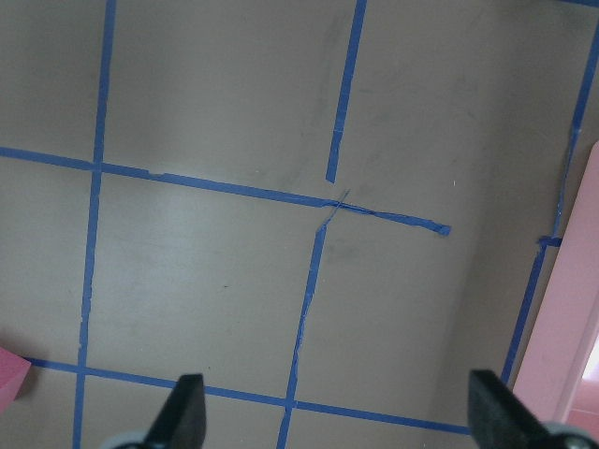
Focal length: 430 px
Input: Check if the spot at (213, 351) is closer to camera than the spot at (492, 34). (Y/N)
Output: N.
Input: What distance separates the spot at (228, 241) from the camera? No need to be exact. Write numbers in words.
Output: Forty-seven centimetres.
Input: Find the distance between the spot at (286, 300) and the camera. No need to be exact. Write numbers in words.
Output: Forty-eight centimetres.
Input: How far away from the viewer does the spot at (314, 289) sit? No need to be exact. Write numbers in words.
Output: Forty-eight centimetres.
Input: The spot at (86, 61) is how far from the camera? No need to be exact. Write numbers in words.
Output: Forty-three centimetres.
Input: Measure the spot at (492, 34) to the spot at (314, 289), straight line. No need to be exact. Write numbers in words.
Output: Thirty-one centimetres.
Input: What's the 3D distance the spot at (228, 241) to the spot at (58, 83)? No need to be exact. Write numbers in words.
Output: Twenty-three centimetres.
